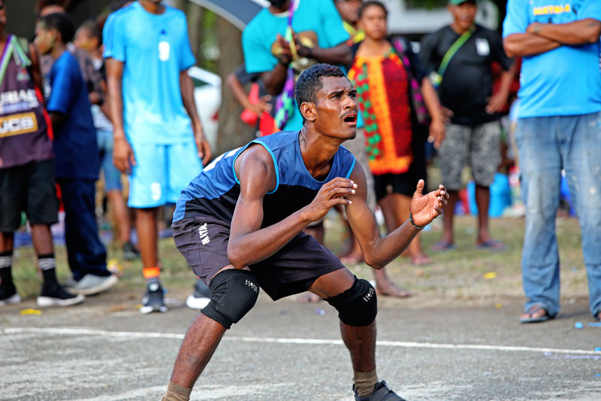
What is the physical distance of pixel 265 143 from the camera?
24.5 feet

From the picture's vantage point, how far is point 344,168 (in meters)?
7.73

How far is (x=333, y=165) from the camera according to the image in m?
7.68

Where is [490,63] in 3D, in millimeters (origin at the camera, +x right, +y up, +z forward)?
(1949, 1399, 17500)

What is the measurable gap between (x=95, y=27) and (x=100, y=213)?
717 centimetres

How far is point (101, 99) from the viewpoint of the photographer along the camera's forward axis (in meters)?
17.3

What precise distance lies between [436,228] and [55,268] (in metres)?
8.71

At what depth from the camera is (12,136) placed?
13.1 m

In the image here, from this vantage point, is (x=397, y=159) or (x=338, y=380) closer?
(x=338, y=380)

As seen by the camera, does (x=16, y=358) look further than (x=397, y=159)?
No

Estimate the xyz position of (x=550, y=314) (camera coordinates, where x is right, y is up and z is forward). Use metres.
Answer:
(1.60, -0.73, 10.98)

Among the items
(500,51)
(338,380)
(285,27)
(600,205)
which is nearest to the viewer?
(338,380)

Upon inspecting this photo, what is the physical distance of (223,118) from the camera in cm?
2717

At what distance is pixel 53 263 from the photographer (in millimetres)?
13414

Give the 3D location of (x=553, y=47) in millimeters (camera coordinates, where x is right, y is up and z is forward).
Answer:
(1602, 966, 10836)

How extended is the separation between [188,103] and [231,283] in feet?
21.7

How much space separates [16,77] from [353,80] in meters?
2.82

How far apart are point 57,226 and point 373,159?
8.18 m

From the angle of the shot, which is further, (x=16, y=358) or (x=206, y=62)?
(x=206, y=62)

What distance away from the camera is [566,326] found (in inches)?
420

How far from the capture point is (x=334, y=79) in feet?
24.6

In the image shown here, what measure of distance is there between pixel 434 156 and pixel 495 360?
17.4 m

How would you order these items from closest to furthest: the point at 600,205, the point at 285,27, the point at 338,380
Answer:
the point at 338,380
the point at 600,205
the point at 285,27
